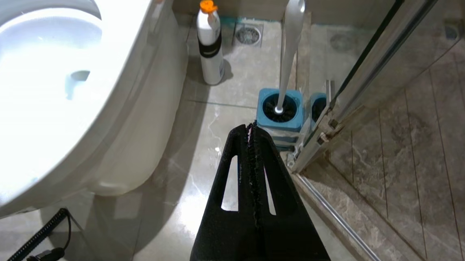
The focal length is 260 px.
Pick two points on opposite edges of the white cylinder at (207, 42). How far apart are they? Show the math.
Actual size ~ 5.8 cm
Opposite edges: (199, 43), (221, 41)
Size in the image = sqrt((221 - 199)**2 + (43 - 41)**2) = 22 px
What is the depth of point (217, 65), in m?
0.764
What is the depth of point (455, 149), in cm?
70.5
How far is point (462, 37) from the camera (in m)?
0.824
